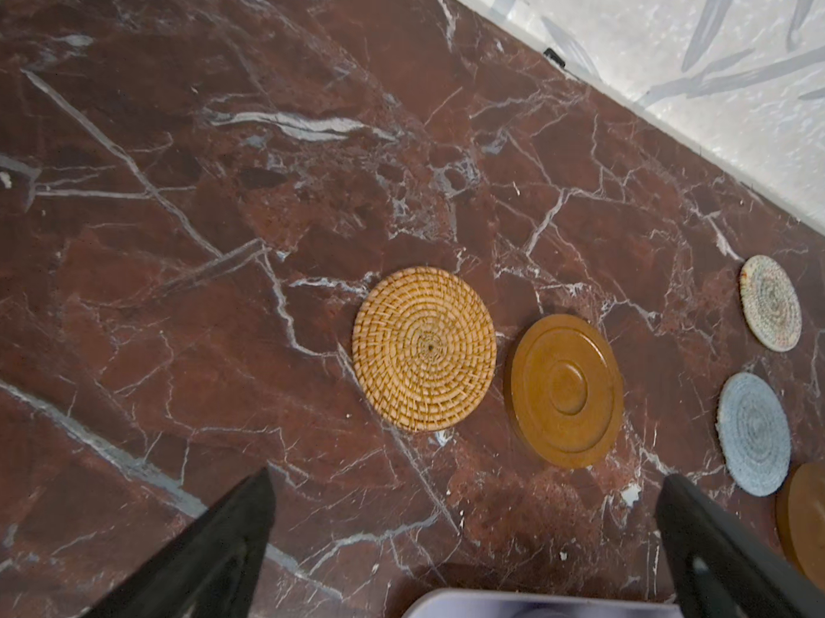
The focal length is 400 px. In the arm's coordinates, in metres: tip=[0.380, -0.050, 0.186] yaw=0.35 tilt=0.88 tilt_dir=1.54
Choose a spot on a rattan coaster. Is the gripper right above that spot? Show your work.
Rattan coaster: pixel (424, 342)
Going straight down, the gripper lands at: (343, 450)
Offset right in the image ≈ 0.049 m
Offset up in the image ≈ 0.064 m
Image right, in the arm's axes = (cos(yaw), sin(yaw)) = (cos(0.35), sin(0.35)) = (0.939, 0.343)
Image up, in the arm's axes = (-sin(yaw), cos(yaw)) = (-0.343, 0.939)
Move = offset right × image right + offset up × image up = 0.049 × (0.939, 0.343) + 0.064 × (-0.343, 0.939) = (0.024, 0.077) m
New position = tip + move = (0.380, -0.050) + (0.024, 0.077) = (0.404, 0.027) m
Distance to move = √(0.024² + 0.077²) = 0.081 m
Lined up (within 0.02 m)? 0.081 ≥ 0.02, so no
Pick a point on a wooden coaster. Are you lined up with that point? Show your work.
Wooden coaster: pixel (566, 382)
Going straight down, the gripper lands at: (343, 450)
Offset right in the image ≈ 0.169 m
Offset up in the image ≈ 0.042 m
Image right, in the arm's axes = (cos(yaw), sin(yaw)) = (cos(0.35), sin(0.35)) = (0.939, 0.343)
Image up, in the arm's axes = (-sin(yaw), cos(yaw)) = (-0.343, 0.939)
Move = offset right × image right + offset up × image up = 0.169 × (0.939, 0.343) + 0.042 × (-0.343, 0.939) = (0.144, 0.097) m
New position = tip + move = (0.380, -0.050) + (0.144, 0.097) = (0.524, 0.047) m
Distance to move = √(0.144² + 0.097²) = 0.174 m
Lined up (within 0.02 m)? 0.174 ≥ 0.02, so no
